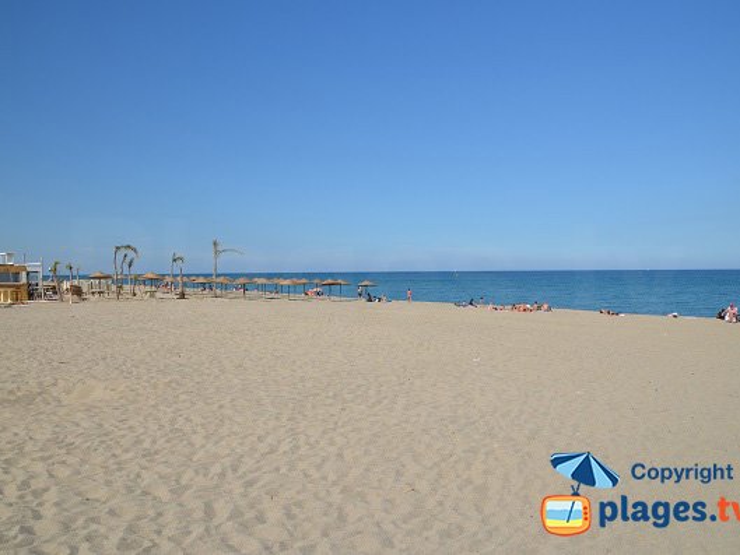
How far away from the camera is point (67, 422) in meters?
5.91

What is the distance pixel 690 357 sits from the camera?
40.0 feet

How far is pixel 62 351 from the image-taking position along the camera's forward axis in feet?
34.5

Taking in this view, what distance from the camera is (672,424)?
21.0 ft

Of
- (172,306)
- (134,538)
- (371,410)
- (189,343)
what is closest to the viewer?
(134,538)

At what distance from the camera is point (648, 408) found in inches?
280

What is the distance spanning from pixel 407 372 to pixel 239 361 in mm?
3569

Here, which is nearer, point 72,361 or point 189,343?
point 72,361

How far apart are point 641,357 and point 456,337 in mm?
4963

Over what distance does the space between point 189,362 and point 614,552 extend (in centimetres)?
832

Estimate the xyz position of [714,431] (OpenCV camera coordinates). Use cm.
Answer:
(441, 198, 619)

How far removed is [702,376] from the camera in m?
9.69

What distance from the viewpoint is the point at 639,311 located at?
38101 millimetres

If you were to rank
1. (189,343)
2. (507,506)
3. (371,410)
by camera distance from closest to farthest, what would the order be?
1. (507,506)
2. (371,410)
3. (189,343)

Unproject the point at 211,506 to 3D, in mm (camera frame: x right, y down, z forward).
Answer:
(-1317, 1912, 3958)

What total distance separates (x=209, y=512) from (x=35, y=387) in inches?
206

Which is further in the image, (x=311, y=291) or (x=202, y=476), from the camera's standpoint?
(x=311, y=291)

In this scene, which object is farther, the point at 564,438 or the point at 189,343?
the point at 189,343

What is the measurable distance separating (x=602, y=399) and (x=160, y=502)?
257 inches

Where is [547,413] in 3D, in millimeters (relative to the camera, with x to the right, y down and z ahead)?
(2492, 1909, 6740)

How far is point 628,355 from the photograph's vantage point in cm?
1221

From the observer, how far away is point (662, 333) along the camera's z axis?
1779cm

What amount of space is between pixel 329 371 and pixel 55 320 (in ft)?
42.3
